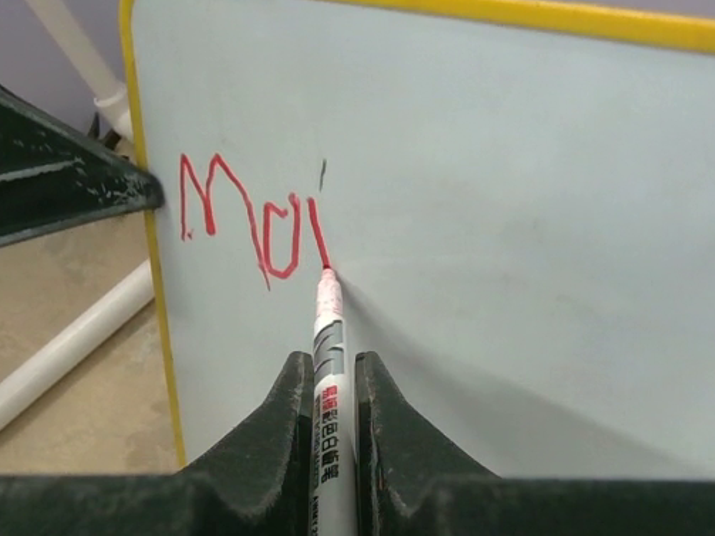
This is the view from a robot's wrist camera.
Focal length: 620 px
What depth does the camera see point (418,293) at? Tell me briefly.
Roughly 19.0 cm.
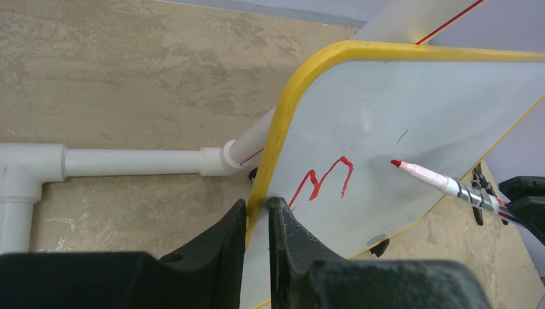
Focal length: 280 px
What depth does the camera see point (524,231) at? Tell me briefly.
Roughly 70.0 cm.
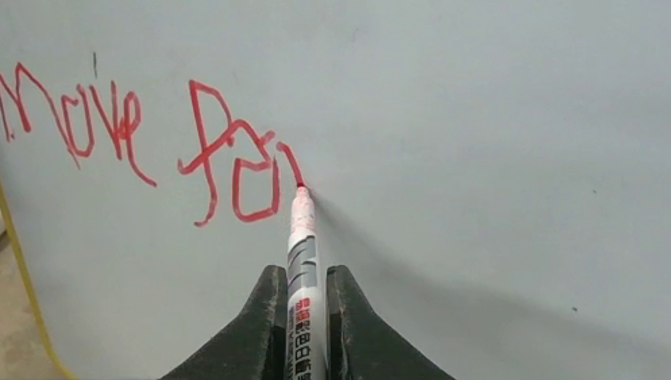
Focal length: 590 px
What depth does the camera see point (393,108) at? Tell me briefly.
Roughly 18.4 cm.
